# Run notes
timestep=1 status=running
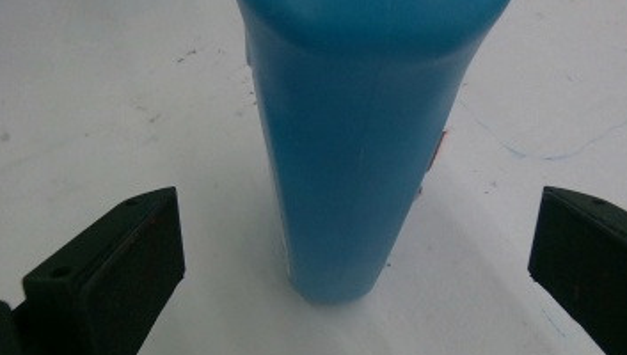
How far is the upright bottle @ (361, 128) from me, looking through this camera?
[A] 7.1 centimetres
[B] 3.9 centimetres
[A] 7.1 centimetres
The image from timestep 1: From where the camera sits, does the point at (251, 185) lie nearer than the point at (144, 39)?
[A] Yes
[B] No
[A] Yes
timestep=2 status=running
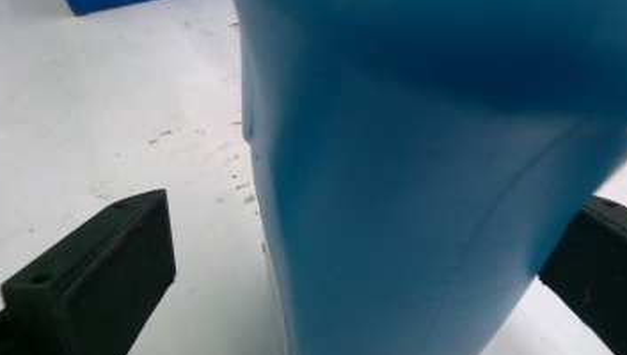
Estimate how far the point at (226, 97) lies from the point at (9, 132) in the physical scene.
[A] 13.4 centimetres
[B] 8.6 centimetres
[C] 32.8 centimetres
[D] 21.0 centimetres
[A] 13.4 centimetres
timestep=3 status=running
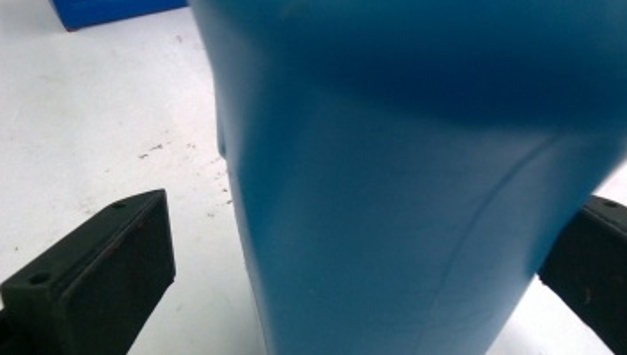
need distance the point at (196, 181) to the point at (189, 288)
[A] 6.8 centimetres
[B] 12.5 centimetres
[A] 6.8 centimetres
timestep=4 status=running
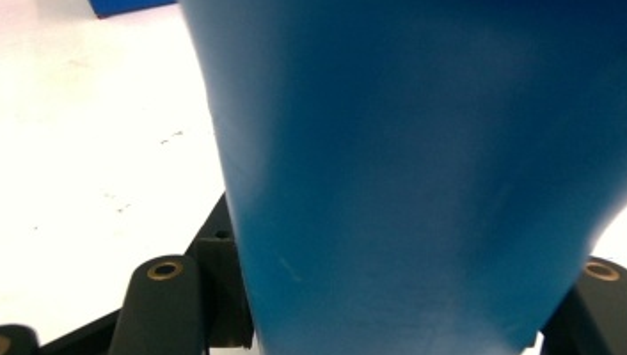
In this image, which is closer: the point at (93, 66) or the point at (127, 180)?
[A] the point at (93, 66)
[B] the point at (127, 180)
[B] the point at (127, 180)
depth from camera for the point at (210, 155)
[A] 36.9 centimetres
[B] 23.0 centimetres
[B] 23.0 centimetres
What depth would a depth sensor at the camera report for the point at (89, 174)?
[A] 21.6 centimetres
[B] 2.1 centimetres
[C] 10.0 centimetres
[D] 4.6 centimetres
[A] 21.6 centimetres
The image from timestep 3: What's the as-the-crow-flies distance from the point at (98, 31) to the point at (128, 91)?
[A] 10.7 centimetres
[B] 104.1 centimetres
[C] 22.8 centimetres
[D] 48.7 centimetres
[A] 10.7 centimetres
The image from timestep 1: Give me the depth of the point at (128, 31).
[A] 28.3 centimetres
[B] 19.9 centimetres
[A] 28.3 centimetres
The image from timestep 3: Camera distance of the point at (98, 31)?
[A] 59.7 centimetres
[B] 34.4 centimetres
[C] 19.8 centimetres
[B] 34.4 centimetres
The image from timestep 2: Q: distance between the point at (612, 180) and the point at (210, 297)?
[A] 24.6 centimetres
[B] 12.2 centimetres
[A] 24.6 centimetres
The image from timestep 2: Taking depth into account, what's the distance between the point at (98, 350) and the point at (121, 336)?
0.7 centimetres
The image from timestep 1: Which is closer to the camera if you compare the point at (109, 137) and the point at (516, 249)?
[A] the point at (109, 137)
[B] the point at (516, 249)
[B] the point at (516, 249)
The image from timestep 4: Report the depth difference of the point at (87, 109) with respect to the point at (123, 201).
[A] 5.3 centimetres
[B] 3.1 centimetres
[A] 5.3 centimetres
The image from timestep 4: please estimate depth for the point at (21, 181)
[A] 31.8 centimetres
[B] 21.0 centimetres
[B] 21.0 centimetres
